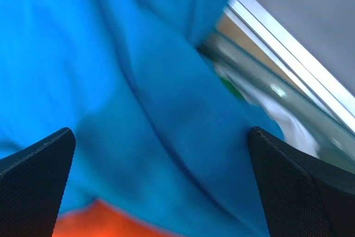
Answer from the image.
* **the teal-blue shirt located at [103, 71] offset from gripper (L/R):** Left by 3 centimeters
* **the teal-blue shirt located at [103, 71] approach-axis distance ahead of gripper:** 3 centimeters
